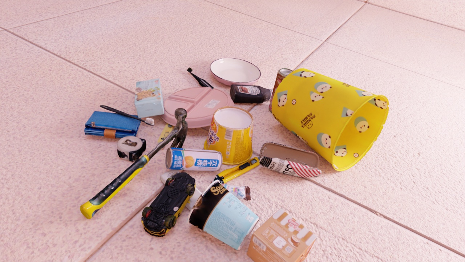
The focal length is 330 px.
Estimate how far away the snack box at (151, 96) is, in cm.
100.1
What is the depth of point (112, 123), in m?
0.90
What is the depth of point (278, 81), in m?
1.05
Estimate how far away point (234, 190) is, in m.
0.78
